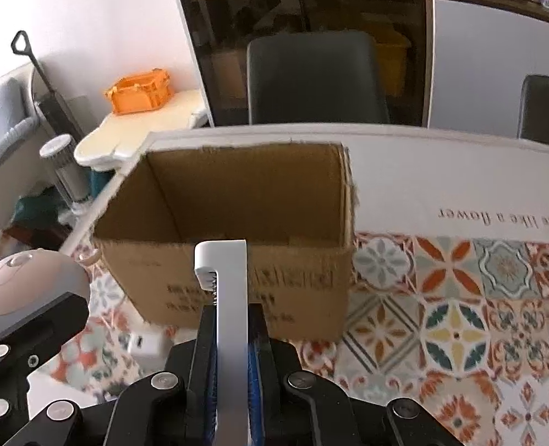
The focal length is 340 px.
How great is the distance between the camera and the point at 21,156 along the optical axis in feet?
5.14

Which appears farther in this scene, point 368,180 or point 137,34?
point 137,34

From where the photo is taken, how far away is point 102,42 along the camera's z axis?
1.48 metres

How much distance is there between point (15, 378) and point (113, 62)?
1922mm

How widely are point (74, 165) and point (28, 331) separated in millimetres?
1645

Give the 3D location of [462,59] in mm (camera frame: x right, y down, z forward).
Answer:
(617, -514, 871)

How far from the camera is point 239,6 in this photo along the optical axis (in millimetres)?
1067

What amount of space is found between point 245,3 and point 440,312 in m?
1.18

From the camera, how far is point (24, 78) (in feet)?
5.08

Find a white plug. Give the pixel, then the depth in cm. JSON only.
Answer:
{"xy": [146, 343], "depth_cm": 31.9}

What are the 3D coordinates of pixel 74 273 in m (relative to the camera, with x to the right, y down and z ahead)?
(-0.094, 0.024, 0.139)

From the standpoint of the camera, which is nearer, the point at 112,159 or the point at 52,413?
the point at 52,413

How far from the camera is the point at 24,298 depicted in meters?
0.11

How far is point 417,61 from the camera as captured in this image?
42.32 inches

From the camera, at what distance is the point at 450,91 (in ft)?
3.15

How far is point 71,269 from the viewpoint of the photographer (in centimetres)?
13.9

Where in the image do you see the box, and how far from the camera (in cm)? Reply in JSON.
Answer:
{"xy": [294, 281], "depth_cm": 26.7}

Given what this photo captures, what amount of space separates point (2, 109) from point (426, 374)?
241.9 centimetres

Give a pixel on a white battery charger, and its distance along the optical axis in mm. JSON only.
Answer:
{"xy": [229, 346], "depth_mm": 94}

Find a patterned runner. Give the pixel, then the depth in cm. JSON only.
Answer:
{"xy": [501, 313], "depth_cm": 33.7}
